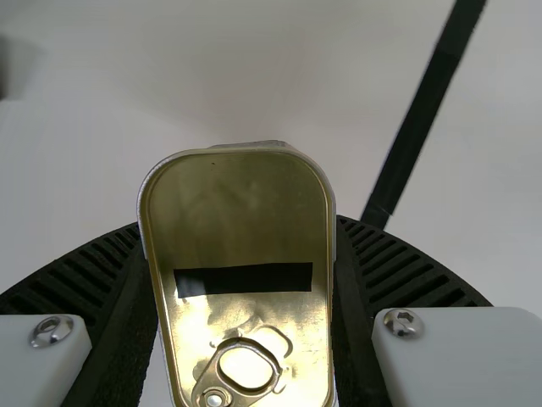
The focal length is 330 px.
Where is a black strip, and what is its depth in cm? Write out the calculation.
Pixel: (463, 17)
Edges: (411, 105), (434, 115)
Apparent size = sqrt((434 - 411)^2 + (115 - 105)^2) = 25 px
Physical size ≈ 1.7 cm
Distance from the camera = focal length * physical size / apparent size = 330 * 1.7 / 25 = 22.4 cm
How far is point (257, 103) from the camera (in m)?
0.208
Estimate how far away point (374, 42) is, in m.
0.205
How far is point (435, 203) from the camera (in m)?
0.220
